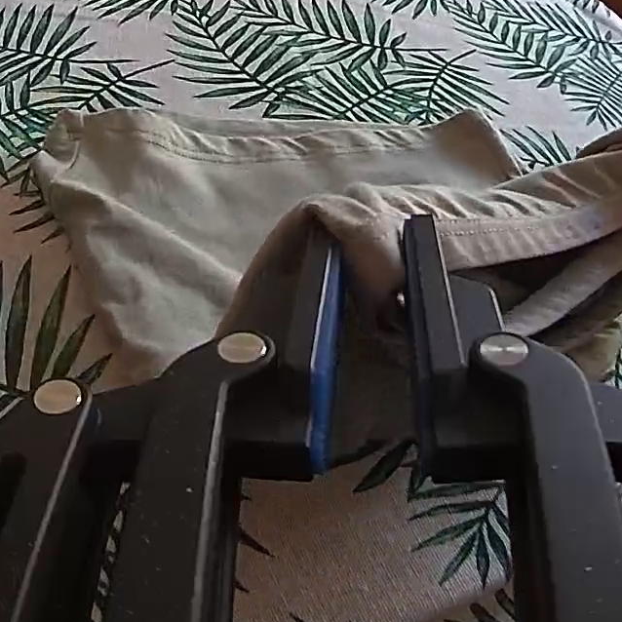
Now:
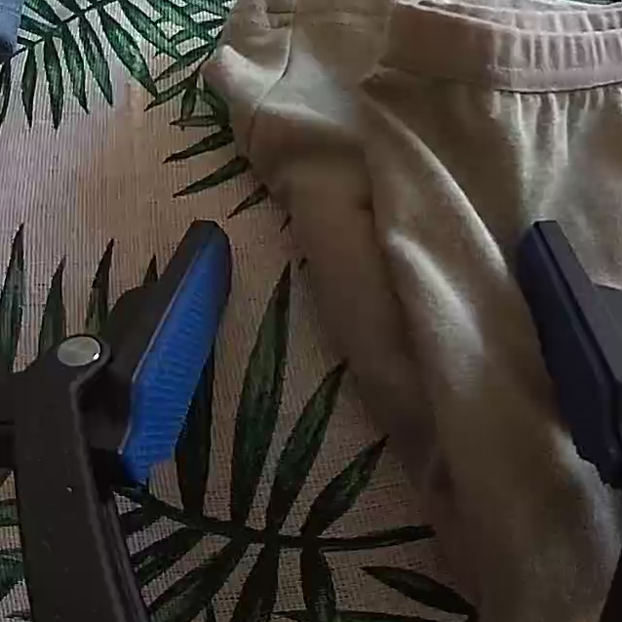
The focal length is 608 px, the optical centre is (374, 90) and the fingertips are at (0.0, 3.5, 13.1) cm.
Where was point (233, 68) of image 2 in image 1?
[43, 161]
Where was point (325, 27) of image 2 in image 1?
[97, 140]
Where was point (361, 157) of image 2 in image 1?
[103, 211]
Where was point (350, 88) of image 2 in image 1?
[108, 173]
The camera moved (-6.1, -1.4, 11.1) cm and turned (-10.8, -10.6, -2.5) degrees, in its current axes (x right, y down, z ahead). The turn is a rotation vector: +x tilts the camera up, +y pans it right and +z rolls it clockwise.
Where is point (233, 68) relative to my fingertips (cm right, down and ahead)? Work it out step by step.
Match in image 1: (43, 161)
Lens distortion: too large to triangulate
Depth by eye ≈ 14.0 cm
Right of the camera = (x - centre x) * depth / focal length = (233 - 374) * 14.0 / 608 = -3.2 cm
Down from the camera = (y - centre y) * depth / focal length = (68 - 90) * 14.0 / 608 = -0.5 cm
From the fingertips = (right, down, depth) - fingertips = (-3.2, -0.5, 14.0) - (0.0, 3.5, 13.1) = (-3.2, -4.0, 0.9) cm
Between the fingers? no
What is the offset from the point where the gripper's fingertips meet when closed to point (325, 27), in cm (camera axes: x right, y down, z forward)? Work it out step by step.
Match in image 1: (97, 140)
Lens distortion: too large to triangulate
Depth by eye ≈ 14.7 cm
Right of the camera = (x - centre x) * depth / focal length = (325 - 374) * 14.7 / 608 = -1.2 cm
Down from the camera = (y - centre y) * depth / focal length = (27 - 90) * 14.7 / 608 = -1.5 cm
From the fingertips = (right, down, depth) - fingertips = (-1.2, -1.5, 14.7) - (0.0, 3.5, 13.1) = (-1.2, -5.0, 1.6) cm
Between the fingers? no
